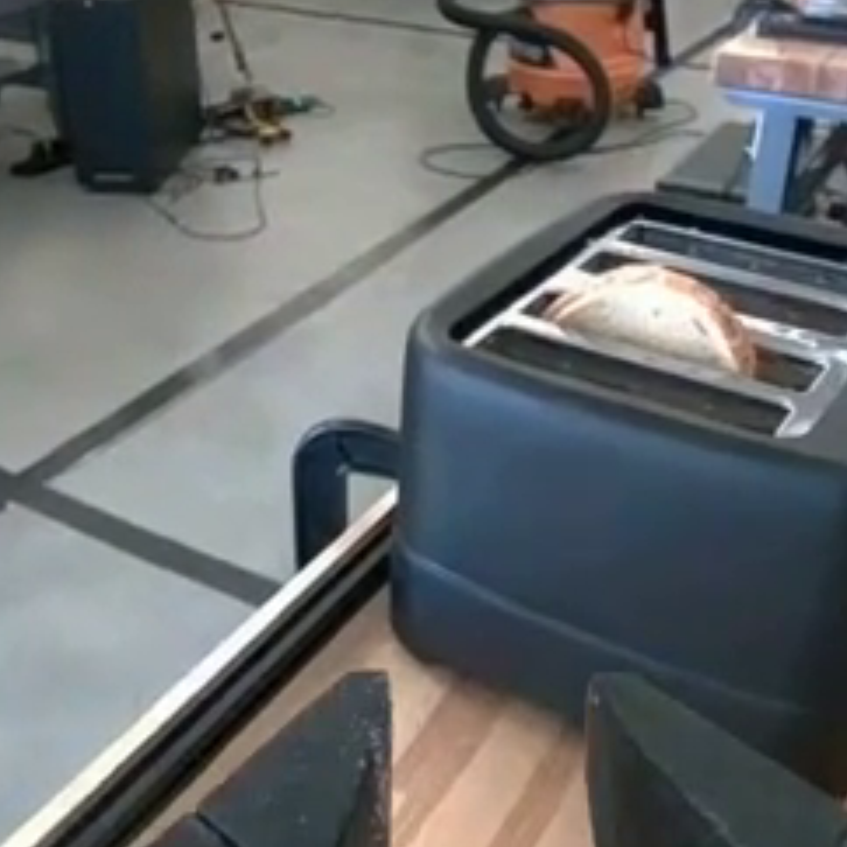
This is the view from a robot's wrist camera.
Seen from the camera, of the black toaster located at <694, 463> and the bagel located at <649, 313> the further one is the bagel.
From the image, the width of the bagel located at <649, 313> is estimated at 37 mm.
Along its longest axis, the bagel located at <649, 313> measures 86 mm.
